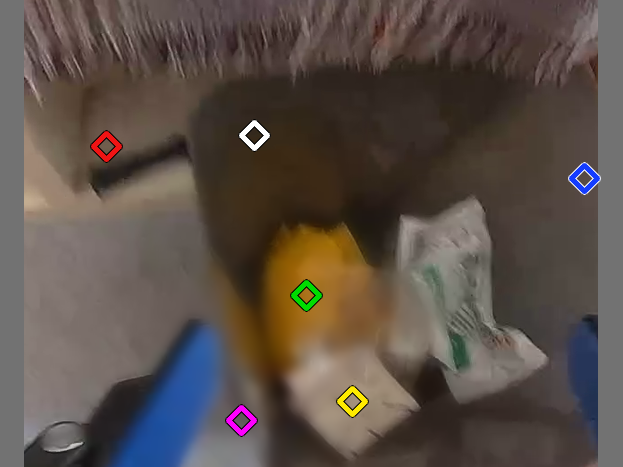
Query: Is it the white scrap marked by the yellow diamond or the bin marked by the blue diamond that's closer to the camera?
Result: The bin.
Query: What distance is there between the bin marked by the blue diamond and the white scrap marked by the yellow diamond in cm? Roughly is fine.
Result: ~19 cm.
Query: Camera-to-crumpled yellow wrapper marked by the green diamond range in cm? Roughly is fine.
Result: ~35 cm.
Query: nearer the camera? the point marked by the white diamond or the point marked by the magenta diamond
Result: The point marked by the white diamond.
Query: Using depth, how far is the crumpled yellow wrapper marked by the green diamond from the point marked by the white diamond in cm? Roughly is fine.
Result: ~16 cm.
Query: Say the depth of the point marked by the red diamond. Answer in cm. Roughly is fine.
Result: ~38 cm.
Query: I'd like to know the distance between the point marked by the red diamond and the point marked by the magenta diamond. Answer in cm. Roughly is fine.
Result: ~22 cm.
